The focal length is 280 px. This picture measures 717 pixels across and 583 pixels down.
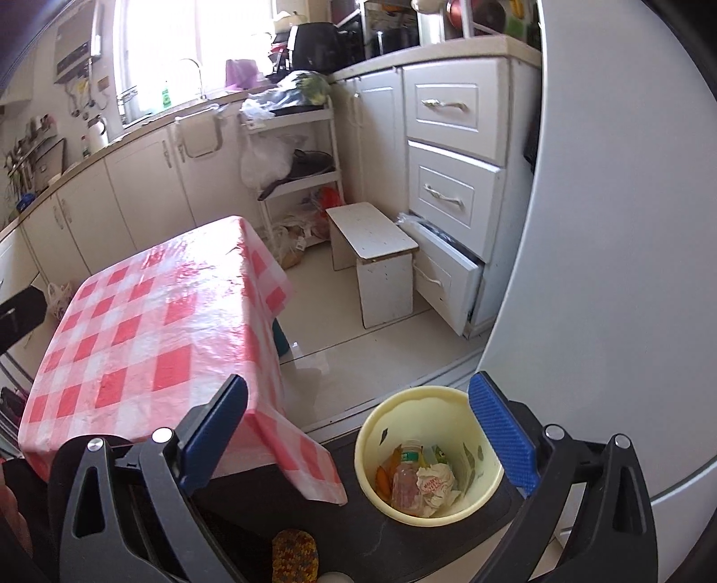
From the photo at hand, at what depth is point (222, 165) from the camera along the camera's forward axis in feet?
3.382

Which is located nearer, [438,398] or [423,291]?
[438,398]

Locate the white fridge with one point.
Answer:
(628, 251)

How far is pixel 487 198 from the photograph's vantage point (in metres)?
0.484

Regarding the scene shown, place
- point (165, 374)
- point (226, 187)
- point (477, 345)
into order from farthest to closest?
point (226, 187), point (477, 345), point (165, 374)

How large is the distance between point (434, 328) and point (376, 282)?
9.51 inches

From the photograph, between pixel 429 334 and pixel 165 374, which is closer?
pixel 165 374

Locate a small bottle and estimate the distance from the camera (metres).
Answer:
[406,480], 0.444 metres

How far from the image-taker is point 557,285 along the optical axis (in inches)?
10.20

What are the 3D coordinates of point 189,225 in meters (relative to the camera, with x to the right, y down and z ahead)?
(-0.830, -0.371, 1.136)

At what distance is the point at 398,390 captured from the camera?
69.1 cm

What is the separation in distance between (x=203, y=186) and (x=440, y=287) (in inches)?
43.85

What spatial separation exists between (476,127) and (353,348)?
0.660m

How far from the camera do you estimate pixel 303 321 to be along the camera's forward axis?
90.8 cm

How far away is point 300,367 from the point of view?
76.8 cm

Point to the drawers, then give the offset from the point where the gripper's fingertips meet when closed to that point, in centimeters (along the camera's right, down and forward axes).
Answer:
(454, 144), offset (20.7, -37.6, 37.4)

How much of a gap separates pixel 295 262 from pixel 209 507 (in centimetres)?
97.2

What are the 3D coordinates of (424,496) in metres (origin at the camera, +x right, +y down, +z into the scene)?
(0.125, 0.367, 0.414)

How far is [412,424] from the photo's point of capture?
1.532 feet

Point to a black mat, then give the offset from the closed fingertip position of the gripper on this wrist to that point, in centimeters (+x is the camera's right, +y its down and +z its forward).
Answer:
[372, 534], offset (2.8, 44.0, 28.4)

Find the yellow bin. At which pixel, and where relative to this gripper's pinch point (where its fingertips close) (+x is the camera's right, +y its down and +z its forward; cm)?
(430, 453), offset (14.8, 27.8, 36.4)

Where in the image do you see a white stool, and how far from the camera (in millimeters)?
[372, 251], 716 millimeters

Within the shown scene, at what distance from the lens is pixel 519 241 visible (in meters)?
0.554
